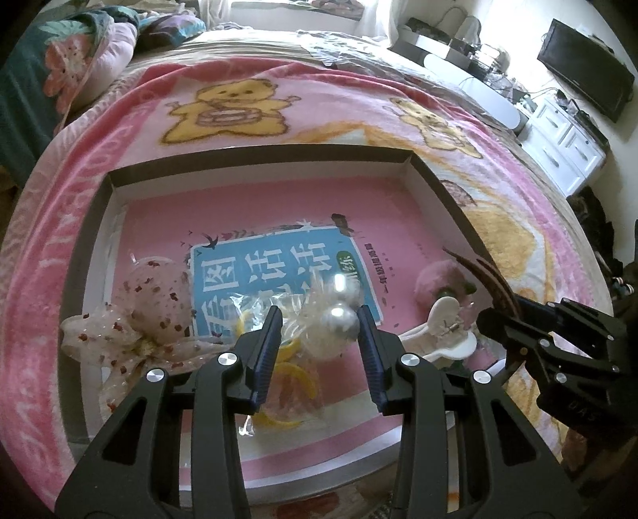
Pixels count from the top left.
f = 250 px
[INFO] depth reading for the silver-beaded hair ornament at (339, 319) (cm): 10.7
[INFO] depth reading for pixel (412, 377) (cm): 6.9
[INFO] depth reading for the shallow dark-walled box at (434, 187) (cm): 21.6
[INFO] depth reading for pixel (355, 167) (cm): 22.8
[INFO] depth reading for pixel (479, 212) (cm): 27.2
[INFO] depth reading for pixel (204, 295) (cm): 14.4
